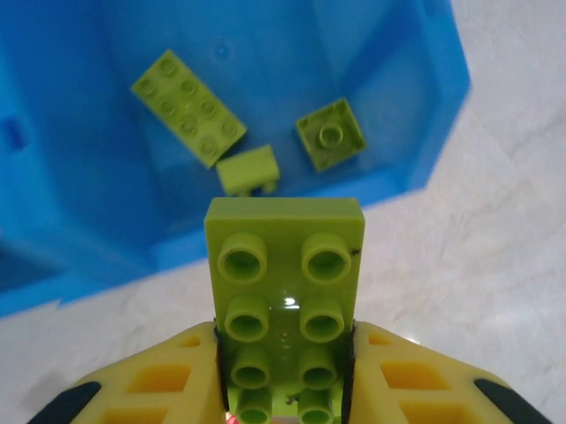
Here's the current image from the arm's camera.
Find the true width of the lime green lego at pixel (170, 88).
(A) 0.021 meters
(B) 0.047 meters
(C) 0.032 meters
C
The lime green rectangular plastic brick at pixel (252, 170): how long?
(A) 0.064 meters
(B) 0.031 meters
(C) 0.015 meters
B
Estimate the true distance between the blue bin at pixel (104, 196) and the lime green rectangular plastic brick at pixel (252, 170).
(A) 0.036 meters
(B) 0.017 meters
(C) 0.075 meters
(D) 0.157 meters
C
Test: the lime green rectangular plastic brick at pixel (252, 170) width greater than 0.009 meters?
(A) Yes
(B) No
A
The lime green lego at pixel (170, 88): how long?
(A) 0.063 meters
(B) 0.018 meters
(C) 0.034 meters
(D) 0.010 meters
A
